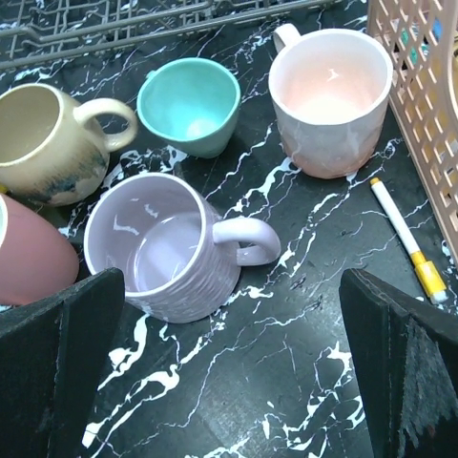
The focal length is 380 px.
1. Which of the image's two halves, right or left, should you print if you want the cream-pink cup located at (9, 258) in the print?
left
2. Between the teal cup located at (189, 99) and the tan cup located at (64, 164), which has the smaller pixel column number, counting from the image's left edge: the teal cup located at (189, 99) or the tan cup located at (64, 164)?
the tan cup
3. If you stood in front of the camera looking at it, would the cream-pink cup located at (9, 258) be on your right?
yes
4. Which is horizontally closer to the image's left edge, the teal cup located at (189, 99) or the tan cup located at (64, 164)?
the tan cup
